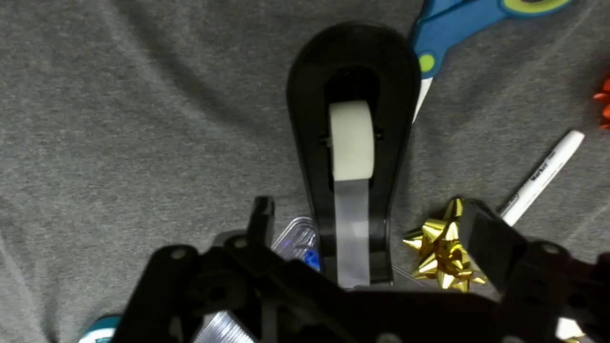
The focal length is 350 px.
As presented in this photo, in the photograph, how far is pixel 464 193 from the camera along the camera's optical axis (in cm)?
26.0

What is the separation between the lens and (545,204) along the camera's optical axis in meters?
0.266

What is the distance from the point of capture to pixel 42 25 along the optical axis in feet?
0.666

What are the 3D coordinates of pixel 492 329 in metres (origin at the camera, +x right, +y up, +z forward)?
(0.039, -0.033, 0.074)

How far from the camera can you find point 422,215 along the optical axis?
267 mm

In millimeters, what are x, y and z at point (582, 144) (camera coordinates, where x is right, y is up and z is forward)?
(193, 20, 244)

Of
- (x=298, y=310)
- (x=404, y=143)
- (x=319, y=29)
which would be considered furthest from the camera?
(x=319, y=29)

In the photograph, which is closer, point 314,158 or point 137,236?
point 314,158

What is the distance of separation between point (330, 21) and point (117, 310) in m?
0.298

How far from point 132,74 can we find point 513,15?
0.225 metres

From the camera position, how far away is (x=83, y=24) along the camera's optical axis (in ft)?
0.665

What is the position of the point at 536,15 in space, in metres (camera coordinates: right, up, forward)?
(0.130, 0.089, 0.197)

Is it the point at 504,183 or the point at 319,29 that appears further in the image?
the point at 504,183

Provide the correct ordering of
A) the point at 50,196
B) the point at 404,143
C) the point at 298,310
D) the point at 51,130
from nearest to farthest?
the point at 298,310
the point at 404,143
the point at 51,130
the point at 50,196

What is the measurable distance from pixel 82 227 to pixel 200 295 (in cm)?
21.2

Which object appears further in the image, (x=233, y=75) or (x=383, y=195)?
(x=233, y=75)

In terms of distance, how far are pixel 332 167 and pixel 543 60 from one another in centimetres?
15.3

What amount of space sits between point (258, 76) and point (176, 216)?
0.414 feet

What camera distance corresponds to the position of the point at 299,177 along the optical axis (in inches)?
9.91

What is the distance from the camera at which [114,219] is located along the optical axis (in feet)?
0.875

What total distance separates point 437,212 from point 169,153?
20.1 cm

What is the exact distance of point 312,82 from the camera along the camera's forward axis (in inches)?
6.18

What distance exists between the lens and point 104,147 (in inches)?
9.41
